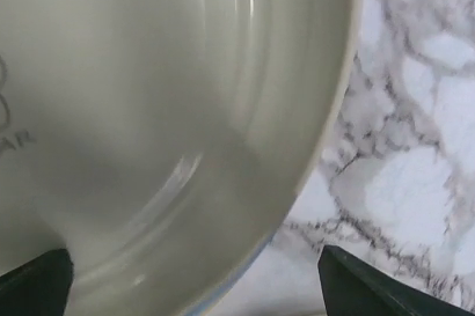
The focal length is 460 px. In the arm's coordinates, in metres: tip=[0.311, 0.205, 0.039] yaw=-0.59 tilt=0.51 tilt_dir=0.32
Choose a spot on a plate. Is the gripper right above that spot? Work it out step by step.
Plate: at (114, 90)
Spot straight below the gripper: (175, 232)
Offset right in the image ≈ -0.016 m
Offset up in the image ≈ 0.051 m
Image right, in the arm's axes = (cos(yaw), sin(yaw)) = (cos(-0.59), sin(-0.59)) = (0.831, -0.556)
Image up, in the arm's axes = (-sin(yaw), cos(yaw)) = (0.556, 0.831)
Move = offset right * image right + offset up * image up = -0.016 * (0.831, -0.556) + 0.051 * (0.556, 0.831) = (0.015, 0.051) m
Target = tip + move = (0.311, 0.205) + (0.015, 0.051) = (0.326, 0.256) m
Length of the move = sqrt(0.015^2 + 0.051^2) = 0.053 m
Lined up (within 0.02 m)? 0.053 >= 0.02, so no
